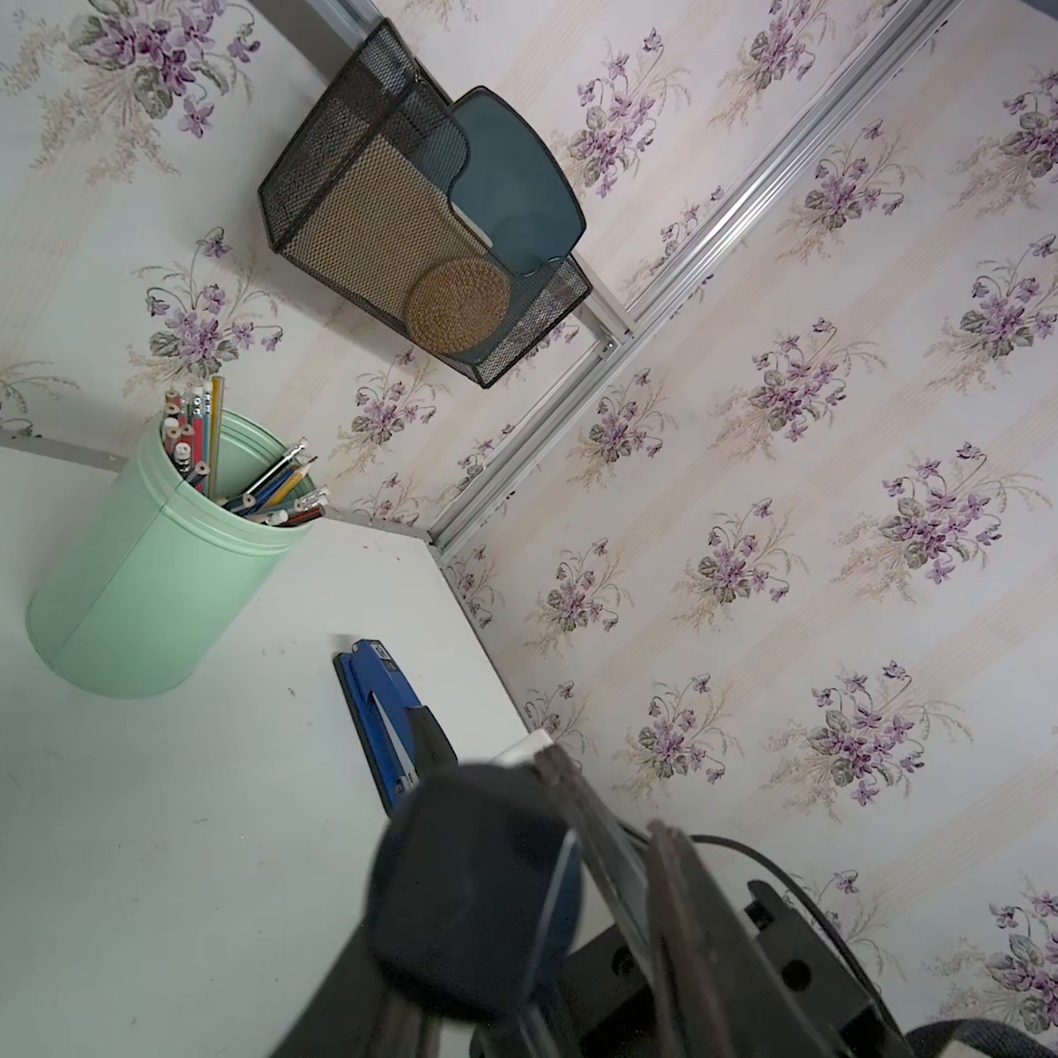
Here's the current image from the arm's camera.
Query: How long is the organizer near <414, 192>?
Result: 272 mm.
